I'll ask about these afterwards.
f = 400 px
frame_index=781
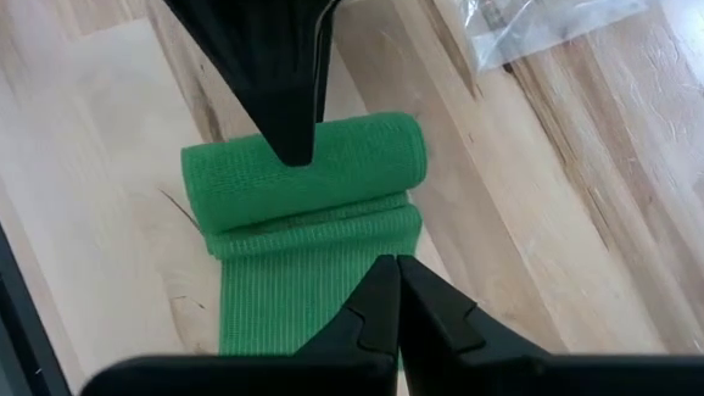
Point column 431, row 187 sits 22.0 cm from the camera.
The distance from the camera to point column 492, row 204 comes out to 22.3 cm.
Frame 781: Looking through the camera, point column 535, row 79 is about 24.0 cm away.
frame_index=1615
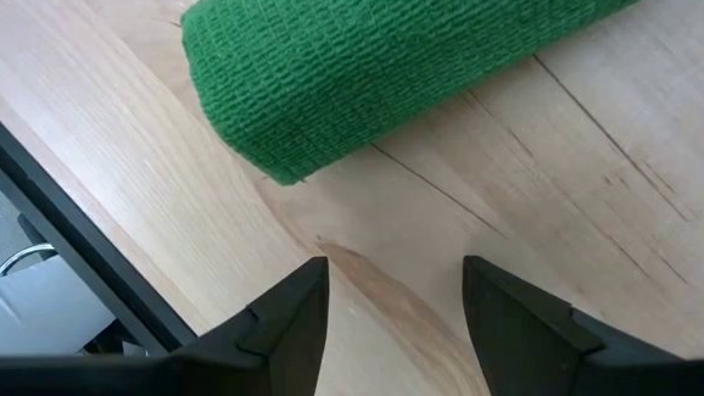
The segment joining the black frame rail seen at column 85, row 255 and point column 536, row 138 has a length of 15.1 cm.
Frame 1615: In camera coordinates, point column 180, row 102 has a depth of 12.3 cm.
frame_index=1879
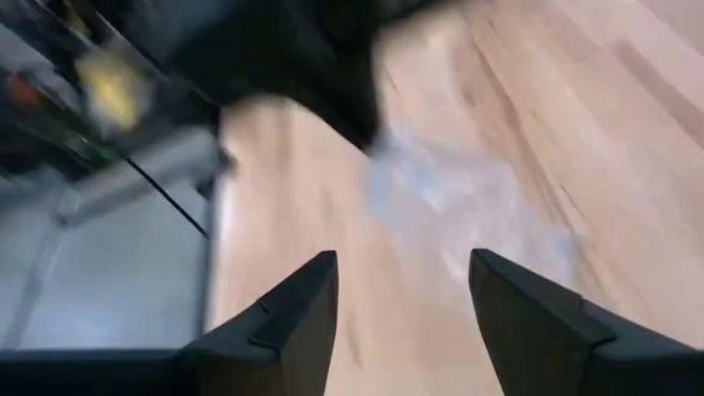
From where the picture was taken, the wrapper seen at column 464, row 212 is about 30.5 cm away.
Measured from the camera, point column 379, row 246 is 32.2 cm away.
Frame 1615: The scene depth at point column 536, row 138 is 10.0 cm.
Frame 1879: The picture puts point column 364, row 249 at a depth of 32.7 cm.
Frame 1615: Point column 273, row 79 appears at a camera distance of 7.3 cm.
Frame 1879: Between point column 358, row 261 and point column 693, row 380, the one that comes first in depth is point column 693, row 380.
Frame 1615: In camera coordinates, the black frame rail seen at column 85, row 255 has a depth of 14.0 cm.
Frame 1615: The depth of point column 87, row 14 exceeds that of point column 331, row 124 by 4.6 cm.
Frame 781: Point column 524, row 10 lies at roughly 24.7 cm from the camera.
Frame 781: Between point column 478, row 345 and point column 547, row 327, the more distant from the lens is point column 547, row 327.
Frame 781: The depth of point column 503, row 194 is 22.5 cm.
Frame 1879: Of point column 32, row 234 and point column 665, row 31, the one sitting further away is point column 32, row 234.
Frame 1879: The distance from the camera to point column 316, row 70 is 19.0 cm.
